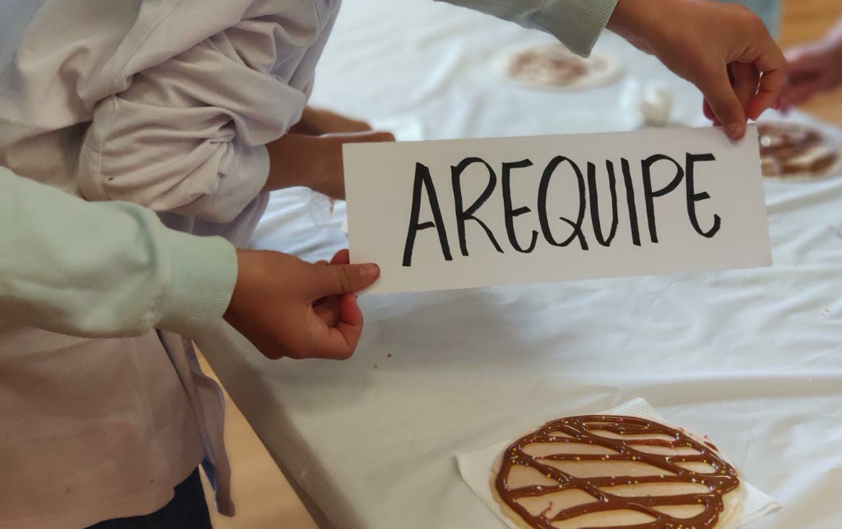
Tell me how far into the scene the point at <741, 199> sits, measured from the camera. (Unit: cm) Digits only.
81.2
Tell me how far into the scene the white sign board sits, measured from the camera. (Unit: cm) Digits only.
79.6
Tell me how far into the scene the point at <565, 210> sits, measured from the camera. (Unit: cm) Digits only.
79.7
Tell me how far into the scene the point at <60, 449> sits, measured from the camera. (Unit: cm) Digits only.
81.0
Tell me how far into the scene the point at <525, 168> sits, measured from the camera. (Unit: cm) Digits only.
79.7
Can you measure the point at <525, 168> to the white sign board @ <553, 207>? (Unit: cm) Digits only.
3.3
